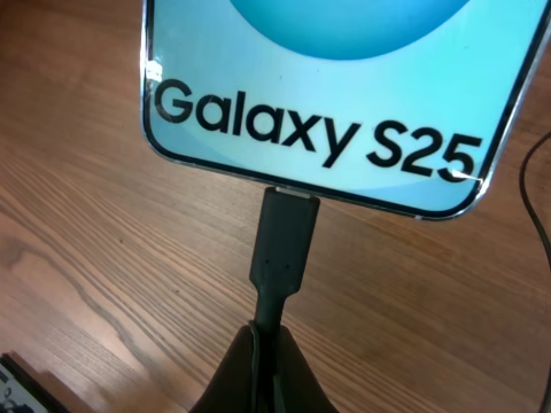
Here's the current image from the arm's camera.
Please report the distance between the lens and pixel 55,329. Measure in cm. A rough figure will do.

46 cm.

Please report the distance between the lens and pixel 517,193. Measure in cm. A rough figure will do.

37 cm.

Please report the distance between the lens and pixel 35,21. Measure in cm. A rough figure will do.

62 cm.

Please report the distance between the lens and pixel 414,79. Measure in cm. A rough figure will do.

7 cm.

